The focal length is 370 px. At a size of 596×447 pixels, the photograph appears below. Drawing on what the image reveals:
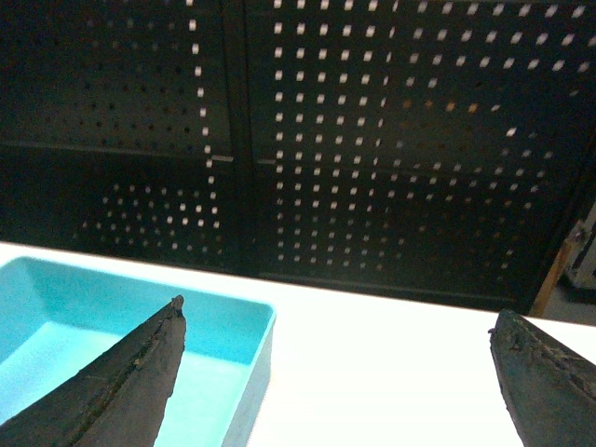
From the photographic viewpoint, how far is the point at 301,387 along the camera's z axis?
39.2 centimetres

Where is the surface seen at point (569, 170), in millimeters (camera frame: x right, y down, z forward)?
(467, -107, 654)

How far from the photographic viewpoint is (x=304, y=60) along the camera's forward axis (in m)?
0.63

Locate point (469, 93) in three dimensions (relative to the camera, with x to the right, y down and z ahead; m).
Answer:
(0.274, -0.229, 0.617)

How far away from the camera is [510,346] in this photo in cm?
9.1

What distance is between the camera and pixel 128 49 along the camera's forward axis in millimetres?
663

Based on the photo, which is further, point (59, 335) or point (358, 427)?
point (59, 335)

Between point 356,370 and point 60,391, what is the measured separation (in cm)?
37.9

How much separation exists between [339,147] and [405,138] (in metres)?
0.12

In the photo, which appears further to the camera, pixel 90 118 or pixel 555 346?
pixel 90 118

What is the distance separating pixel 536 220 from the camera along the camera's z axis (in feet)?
2.36

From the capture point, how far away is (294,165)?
0.74m

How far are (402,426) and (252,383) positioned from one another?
0.546 feet

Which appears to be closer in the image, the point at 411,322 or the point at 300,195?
the point at 411,322

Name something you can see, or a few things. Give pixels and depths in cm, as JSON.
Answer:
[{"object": "tub", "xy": [56, 318], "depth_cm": 46.0}, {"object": "brown wooden post", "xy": [558, 265], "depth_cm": 57.4}]

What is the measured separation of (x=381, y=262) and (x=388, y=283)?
6.3cm

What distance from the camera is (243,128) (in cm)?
71.8

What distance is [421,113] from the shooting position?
645 millimetres
